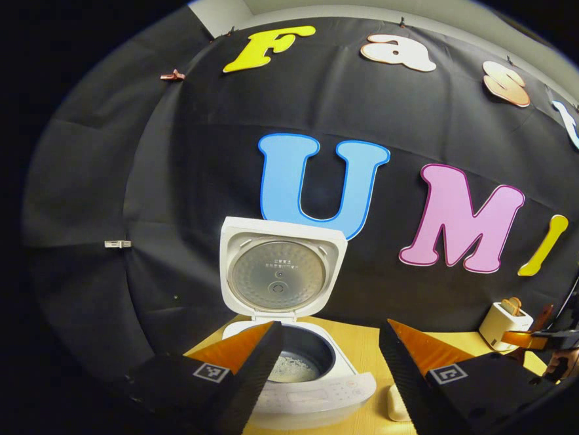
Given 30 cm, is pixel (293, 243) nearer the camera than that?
No
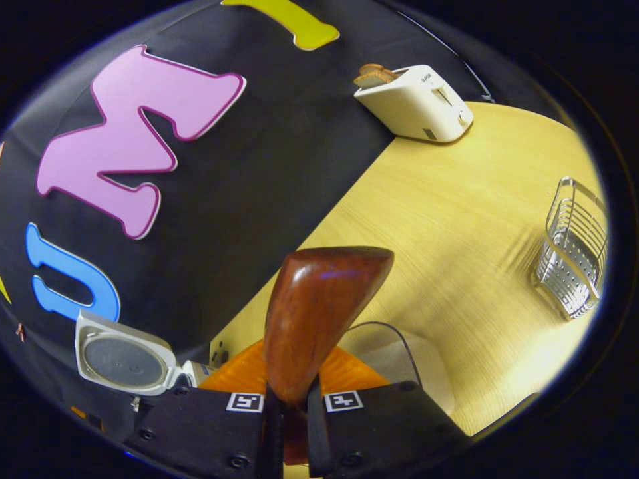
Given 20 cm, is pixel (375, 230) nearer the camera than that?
No
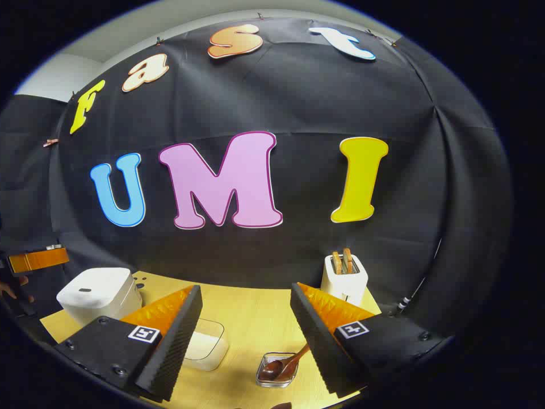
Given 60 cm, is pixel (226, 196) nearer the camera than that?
Yes
